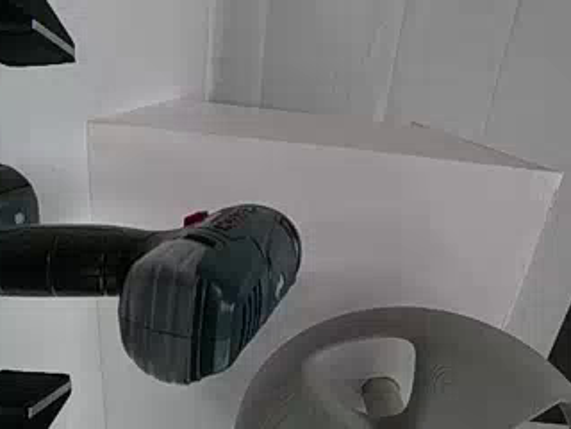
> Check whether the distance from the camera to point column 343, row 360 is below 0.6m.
Yes.
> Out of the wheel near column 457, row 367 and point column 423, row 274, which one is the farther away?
Point column 423, row 274.
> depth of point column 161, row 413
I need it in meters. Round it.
Roughly 0.42m.
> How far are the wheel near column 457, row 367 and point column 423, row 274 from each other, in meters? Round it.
Roughly 0.11m.
